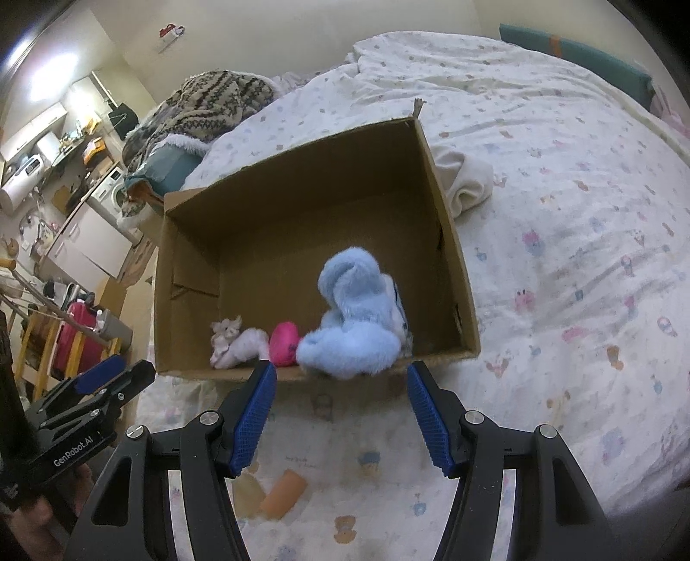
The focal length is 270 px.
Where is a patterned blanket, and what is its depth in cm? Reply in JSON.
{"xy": [203, 107], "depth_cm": 60.6}
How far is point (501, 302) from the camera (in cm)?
22.7
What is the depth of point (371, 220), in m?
0.276
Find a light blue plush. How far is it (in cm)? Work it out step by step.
Position in the image: (352, 324)
Endpoints: (344, 379), (379, 268)
Size in pixels = √((379 - 344)² + (379 - 268)²) = 116 px
True size ≈ 7.2 cm
Distance from the camera = focal length × true size / size in pixels = 270 × 7.2 / 116 = 16.8 cm
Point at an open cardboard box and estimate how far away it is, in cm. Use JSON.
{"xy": [302, 181], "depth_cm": 24.1}
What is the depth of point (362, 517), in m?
0.160
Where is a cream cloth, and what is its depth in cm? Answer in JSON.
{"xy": [464, 176], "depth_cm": 24.7}
